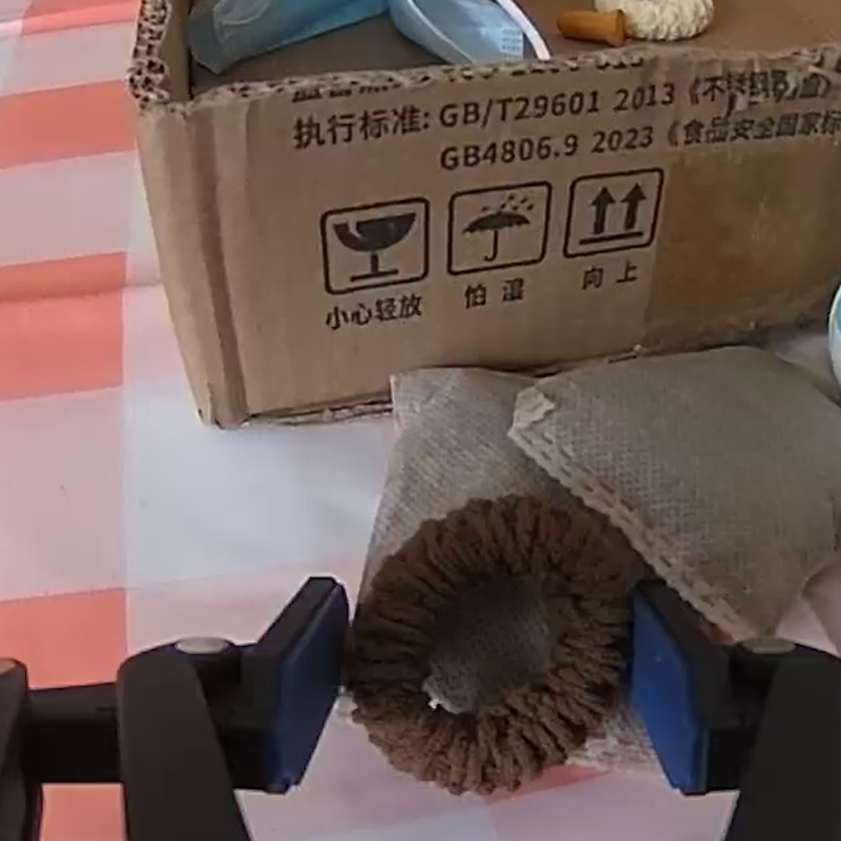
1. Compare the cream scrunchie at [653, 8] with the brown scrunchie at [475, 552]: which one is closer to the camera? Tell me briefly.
The brown scrunchie.
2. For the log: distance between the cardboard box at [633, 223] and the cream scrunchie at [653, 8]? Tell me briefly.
I get 16.5 cm.
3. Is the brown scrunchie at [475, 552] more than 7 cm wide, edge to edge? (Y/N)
N
